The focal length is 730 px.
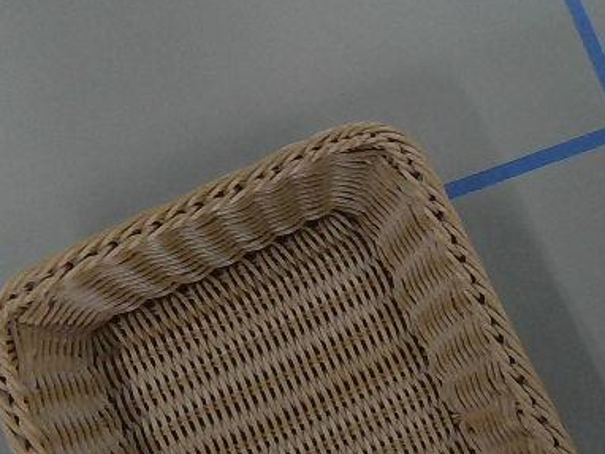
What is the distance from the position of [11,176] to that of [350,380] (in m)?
0.239

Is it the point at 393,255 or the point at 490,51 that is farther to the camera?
the point at 490,51

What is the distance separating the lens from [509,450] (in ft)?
1.264

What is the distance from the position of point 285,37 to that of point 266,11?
0.021m

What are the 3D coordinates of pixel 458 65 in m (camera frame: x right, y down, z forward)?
(0.100, -0.103, 0.463)

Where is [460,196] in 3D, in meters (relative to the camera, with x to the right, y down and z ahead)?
(0.097, -0.019, 0.448)

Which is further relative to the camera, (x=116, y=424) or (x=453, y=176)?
(x=453, y=176)

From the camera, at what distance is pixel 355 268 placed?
0.432 meters

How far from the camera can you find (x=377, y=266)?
0.430 m

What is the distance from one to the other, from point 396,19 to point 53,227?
0.250 meters

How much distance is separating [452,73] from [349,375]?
19.9cm

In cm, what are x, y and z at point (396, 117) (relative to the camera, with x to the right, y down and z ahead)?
(5.9, -6.9, 45.8)

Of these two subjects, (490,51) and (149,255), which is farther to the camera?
(490,51)

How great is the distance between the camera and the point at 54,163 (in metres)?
0.458

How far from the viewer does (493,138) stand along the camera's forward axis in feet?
1.490

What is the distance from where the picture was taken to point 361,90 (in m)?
0.461

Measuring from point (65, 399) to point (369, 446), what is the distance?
6.55 inches

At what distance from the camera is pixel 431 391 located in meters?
0.417

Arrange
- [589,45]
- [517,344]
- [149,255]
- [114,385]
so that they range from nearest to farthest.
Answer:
1. [517,344]
2. [149,255]
3. [114,385]
4. [589,45]

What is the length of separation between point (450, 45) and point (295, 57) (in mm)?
100

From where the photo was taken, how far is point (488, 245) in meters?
0.442

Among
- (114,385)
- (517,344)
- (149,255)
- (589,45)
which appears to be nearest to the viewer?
(517,344)

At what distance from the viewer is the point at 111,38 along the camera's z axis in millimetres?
471
